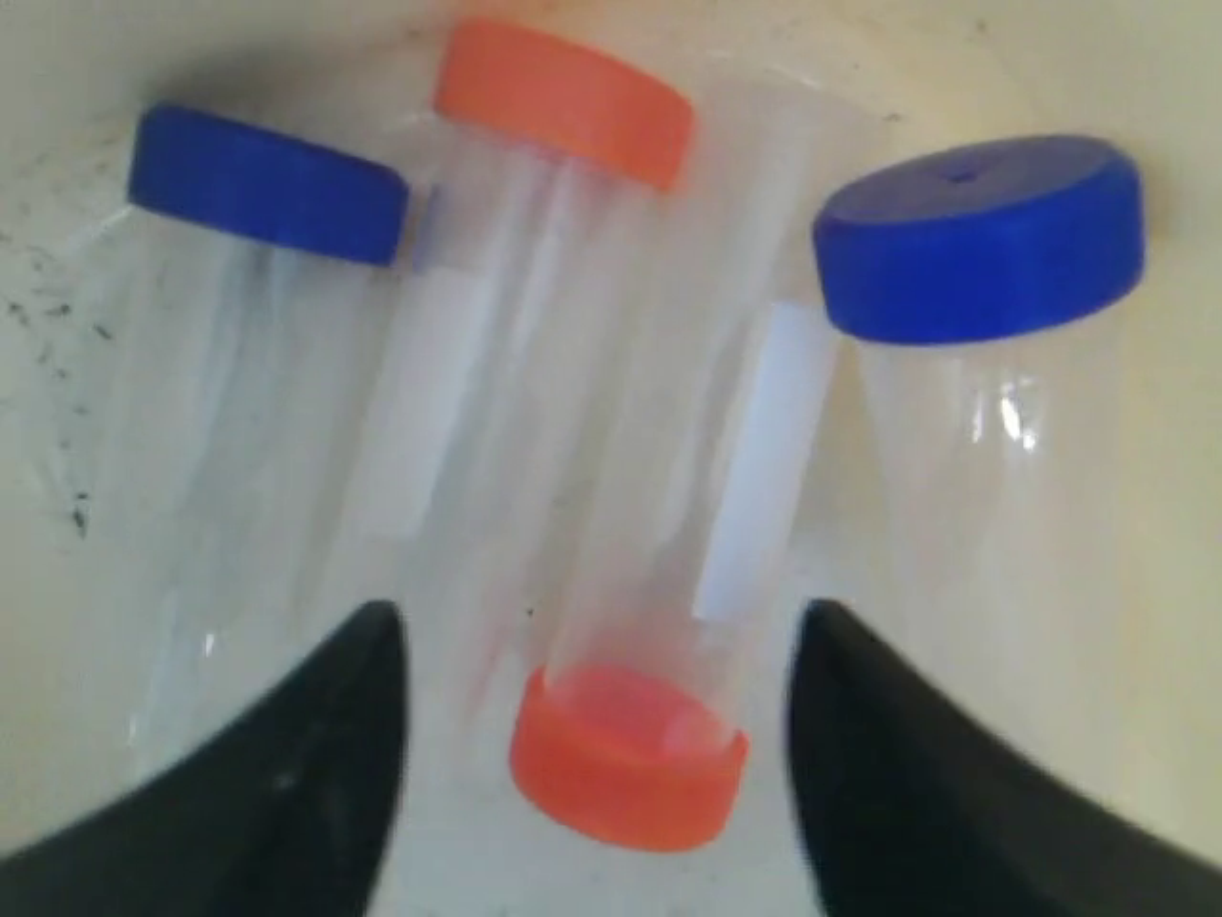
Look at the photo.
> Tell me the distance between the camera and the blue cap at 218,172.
11 cm.
